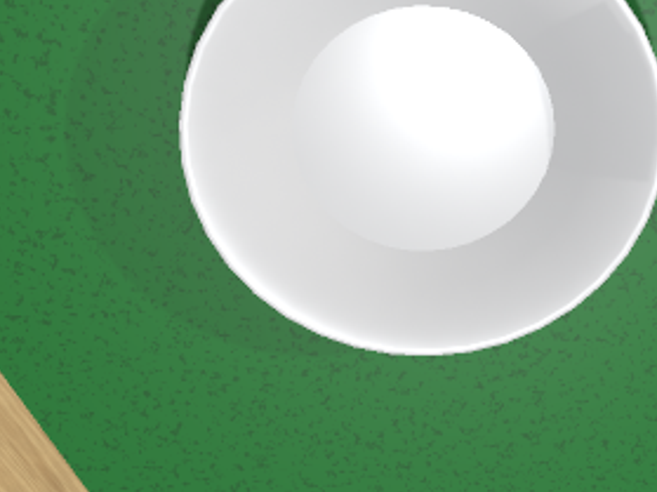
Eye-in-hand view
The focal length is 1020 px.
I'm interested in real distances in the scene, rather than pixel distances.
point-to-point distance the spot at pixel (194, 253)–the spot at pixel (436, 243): 9.1 centimetres
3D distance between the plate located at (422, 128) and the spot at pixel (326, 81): 3.7 centimetres
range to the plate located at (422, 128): 35.3 centimetres
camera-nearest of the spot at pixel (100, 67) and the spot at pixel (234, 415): the spot at pixel (100, 67)
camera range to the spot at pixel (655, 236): 37.0 centimetres
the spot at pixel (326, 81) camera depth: 34.8 centimetres
